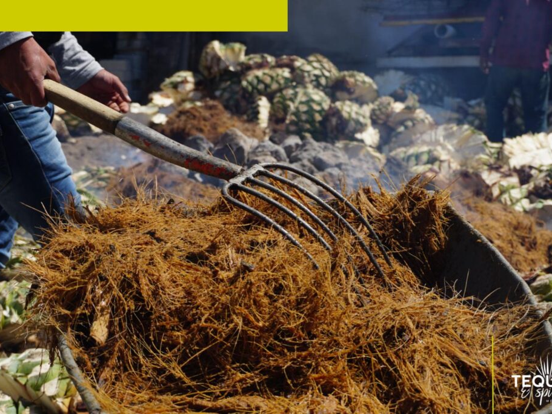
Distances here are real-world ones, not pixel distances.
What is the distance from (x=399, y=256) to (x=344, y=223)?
0.38m

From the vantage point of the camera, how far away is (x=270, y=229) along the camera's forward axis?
2.36m

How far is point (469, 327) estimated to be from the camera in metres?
2.04

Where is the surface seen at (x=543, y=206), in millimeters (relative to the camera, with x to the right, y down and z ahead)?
(2167, -5, 4492)

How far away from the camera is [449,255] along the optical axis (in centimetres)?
263

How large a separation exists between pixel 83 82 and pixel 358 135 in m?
4.30

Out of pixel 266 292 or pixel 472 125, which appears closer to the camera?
pixel 266 292

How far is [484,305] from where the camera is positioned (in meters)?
2.37

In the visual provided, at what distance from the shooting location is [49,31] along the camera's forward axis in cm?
255

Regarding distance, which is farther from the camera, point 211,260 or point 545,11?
point 545,11

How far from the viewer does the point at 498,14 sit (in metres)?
6.64

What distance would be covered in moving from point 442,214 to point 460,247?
0.17 meters

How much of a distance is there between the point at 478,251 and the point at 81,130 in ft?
19.4

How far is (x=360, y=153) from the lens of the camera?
607 centimetres

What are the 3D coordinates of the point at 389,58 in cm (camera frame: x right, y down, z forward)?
(182, -238, 894)

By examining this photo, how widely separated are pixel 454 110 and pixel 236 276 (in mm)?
6834

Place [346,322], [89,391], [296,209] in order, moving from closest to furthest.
[89,391] → [346,322] → [296,209]

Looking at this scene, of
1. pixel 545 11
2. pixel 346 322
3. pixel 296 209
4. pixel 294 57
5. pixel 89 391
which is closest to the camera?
pixel 89 391

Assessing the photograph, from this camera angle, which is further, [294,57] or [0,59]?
[294,57]

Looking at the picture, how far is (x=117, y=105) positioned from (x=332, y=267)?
1491 mm

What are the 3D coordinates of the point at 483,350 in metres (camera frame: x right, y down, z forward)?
(0.73, 0.50, 1.95)

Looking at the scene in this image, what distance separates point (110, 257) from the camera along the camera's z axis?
2.05m

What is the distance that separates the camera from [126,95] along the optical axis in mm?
3001
